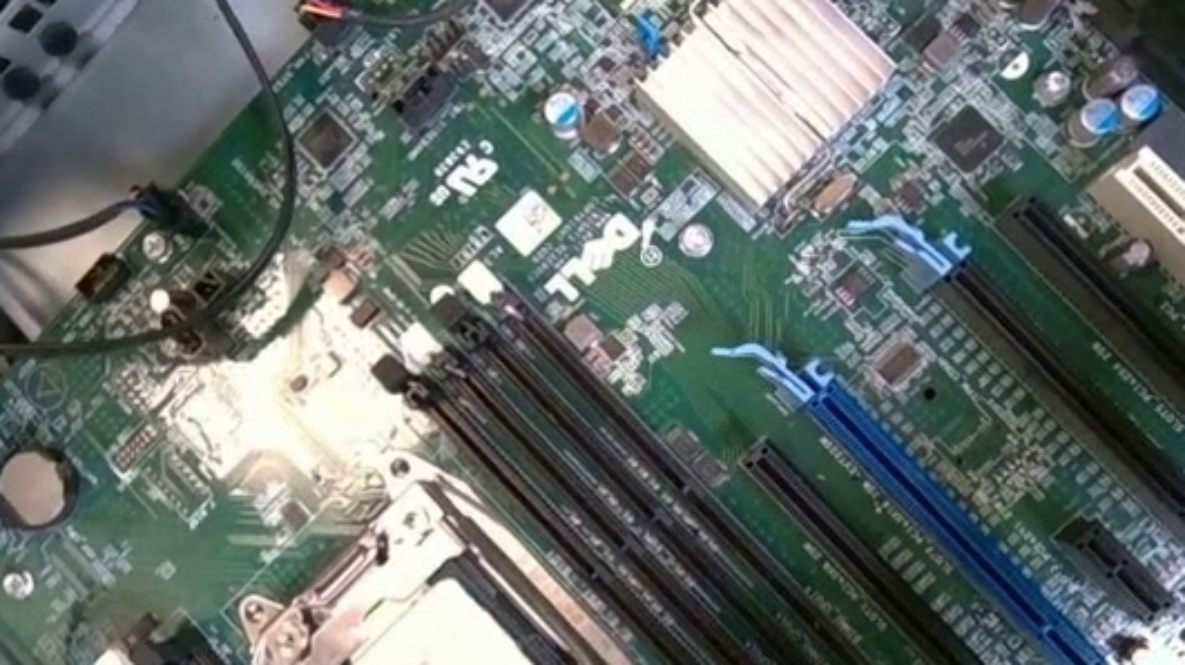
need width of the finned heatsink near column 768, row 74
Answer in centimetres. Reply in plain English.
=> For the finned heatsink near column 768, row 74, the width is 4.4 centimetres.
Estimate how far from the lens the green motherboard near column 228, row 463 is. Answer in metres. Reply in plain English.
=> From the viewpoint of this photo, the green motherboard near column 228, row 463 is 0.229 metres away.
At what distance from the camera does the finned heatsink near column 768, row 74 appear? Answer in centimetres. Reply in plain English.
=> The finned heatsink near column 768, row 74 has a depth from the camera of 19.8 centimetres.
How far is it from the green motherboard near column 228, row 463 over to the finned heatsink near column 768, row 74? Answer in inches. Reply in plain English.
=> The distance of the green motherboard near column 228, row 463 from the finned heatsink near column 768, row 74 is about 6.5 inches.
